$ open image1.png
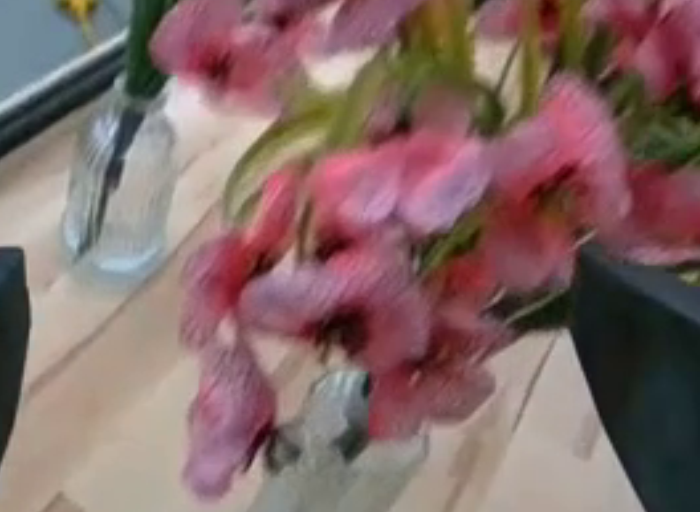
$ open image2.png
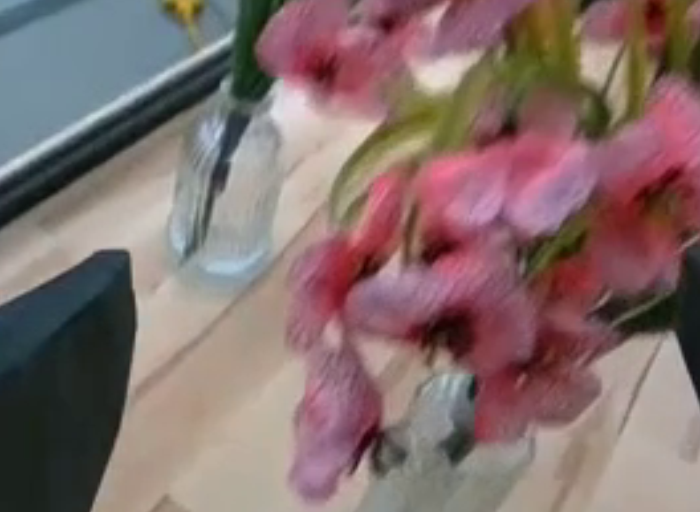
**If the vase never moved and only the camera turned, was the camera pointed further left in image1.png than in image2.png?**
no

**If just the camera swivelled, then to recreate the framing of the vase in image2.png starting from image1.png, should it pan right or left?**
left

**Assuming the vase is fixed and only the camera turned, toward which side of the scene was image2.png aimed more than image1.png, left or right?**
left

